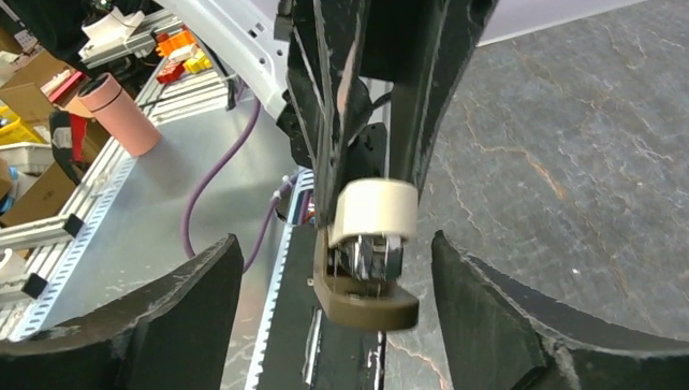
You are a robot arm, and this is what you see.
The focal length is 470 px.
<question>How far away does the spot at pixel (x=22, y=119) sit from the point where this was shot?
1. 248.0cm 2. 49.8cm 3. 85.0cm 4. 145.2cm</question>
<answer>1</answer>
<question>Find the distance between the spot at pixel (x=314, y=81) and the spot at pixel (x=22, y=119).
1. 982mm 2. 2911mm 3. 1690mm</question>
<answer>2</answer>
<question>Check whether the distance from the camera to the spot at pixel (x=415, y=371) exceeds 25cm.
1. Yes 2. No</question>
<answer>1</answer>
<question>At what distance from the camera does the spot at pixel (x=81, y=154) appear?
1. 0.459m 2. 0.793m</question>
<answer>2</answer>
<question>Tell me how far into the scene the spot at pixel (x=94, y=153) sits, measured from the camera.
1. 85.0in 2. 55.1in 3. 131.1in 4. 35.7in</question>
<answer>4</answer>
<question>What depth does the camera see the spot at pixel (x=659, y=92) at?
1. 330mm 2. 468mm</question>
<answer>2</answer>
